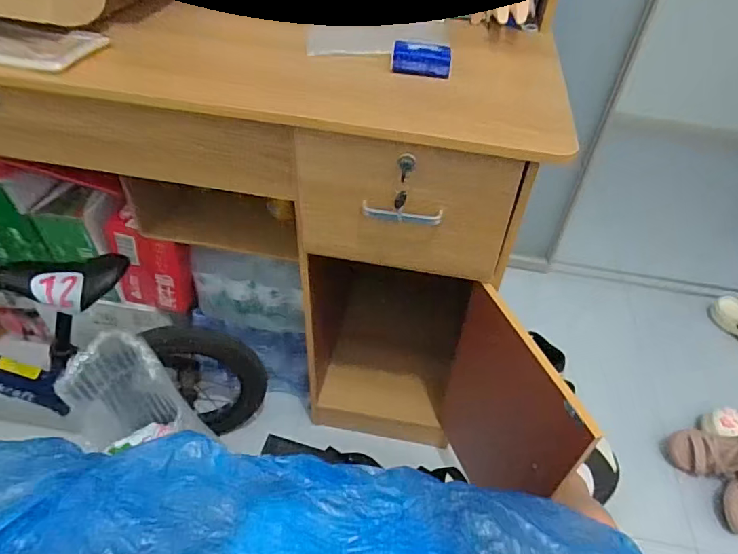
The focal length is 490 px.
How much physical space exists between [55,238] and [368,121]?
0.637 meters

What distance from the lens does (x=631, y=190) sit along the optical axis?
1.806m

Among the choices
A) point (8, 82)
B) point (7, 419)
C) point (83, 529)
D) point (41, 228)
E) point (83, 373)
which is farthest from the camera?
point (7, 419)

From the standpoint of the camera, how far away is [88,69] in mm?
587

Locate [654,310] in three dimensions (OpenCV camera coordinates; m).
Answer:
(0.772, 0.090, 1.269)

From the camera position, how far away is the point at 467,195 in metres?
0.567

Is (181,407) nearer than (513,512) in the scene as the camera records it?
No

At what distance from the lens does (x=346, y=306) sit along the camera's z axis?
1.035m

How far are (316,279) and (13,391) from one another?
54.9cm

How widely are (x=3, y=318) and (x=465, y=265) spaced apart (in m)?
1.009

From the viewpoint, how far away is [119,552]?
1.316 ft

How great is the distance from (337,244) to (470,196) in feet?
0.619

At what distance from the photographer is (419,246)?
2.100 ft

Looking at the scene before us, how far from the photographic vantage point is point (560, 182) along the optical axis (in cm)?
123.0

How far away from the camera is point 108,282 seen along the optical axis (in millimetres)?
744

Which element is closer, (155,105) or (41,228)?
(155,105)

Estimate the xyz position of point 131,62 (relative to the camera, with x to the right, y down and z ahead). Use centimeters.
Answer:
(-28.7, -26.2, 60.6)

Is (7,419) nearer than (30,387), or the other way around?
(30,387)

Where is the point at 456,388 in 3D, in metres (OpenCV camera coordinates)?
(0.157, 0.198, 0.854)

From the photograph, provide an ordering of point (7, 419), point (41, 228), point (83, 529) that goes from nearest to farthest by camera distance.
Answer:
point (83, 529) → point (41, 228) → point (7, 419)

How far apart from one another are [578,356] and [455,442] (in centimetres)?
66.8

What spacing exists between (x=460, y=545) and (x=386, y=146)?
40.4 cm

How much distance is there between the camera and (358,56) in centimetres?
62.8
